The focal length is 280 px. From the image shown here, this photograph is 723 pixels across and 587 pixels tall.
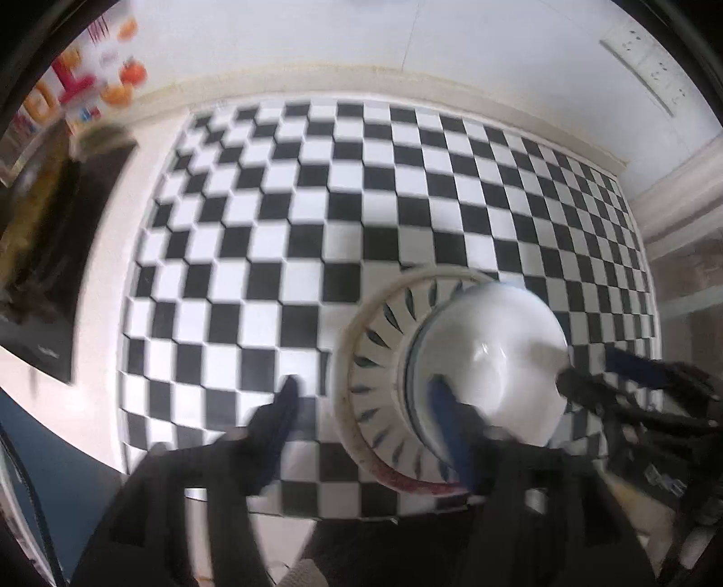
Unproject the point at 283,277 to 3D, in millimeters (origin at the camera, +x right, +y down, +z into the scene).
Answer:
(-84, -34, 283)

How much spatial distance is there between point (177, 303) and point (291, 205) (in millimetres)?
178

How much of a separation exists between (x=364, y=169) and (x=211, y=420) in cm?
35.0

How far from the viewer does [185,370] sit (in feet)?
0.815

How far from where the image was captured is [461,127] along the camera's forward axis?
380 mm

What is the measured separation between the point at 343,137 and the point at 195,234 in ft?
0.794

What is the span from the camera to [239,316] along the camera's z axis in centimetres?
26.8

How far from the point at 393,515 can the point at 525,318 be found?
0.239m

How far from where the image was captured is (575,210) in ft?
1.210

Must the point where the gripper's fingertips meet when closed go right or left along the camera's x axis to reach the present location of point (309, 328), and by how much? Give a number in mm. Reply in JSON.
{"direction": "left", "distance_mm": 53}

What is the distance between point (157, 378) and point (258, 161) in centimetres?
30.4

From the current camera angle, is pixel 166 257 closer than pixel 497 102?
Yes

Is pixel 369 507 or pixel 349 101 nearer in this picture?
pixel 369 507

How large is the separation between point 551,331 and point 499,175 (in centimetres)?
28.7

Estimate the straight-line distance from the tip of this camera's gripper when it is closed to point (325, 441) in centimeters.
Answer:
15.5

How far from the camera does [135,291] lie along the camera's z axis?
0.864 feet

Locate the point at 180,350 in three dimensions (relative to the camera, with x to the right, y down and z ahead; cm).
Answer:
(-20.1, 4.5, 25.3)

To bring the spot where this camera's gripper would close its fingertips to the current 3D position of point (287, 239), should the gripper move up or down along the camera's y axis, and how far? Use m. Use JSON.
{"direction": "up", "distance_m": 0.112}

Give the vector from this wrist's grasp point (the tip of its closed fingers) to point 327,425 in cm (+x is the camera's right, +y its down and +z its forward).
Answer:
(-3.4, 7.9, 12.1)

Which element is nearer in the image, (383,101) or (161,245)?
(161,245)

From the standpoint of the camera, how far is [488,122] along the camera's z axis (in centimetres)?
39.6

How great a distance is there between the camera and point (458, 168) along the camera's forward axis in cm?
35.0

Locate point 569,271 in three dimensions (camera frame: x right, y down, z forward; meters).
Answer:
(0.316, -0.058, 0.332)

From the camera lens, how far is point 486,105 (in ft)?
1.223

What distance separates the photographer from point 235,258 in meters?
0.282
